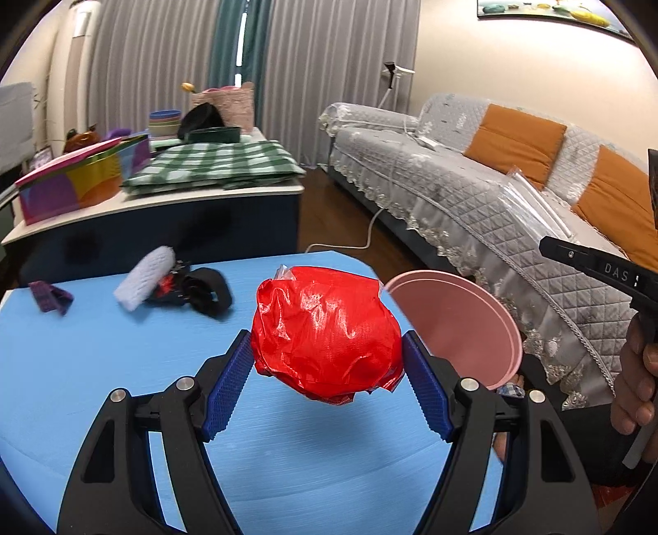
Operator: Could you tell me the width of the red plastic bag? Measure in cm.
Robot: 6.8 cm
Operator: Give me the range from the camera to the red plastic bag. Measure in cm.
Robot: 10.3 cm
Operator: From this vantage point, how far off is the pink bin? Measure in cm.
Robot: 44.3 cm
